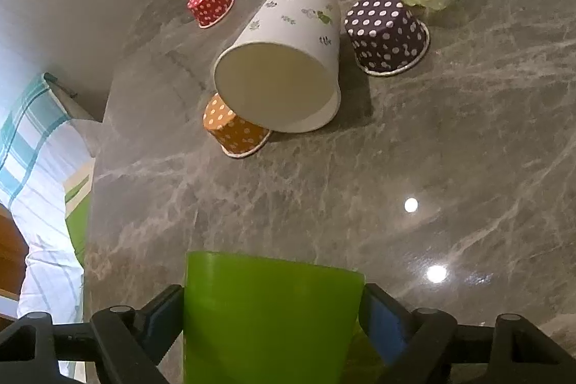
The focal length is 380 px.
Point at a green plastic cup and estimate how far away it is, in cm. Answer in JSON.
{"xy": [267, 327], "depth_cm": 10.7}
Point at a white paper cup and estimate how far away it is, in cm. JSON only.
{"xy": [276, 77], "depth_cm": 19.4}
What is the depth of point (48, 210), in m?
0.910
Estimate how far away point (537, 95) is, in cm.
14.7
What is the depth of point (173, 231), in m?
0.269
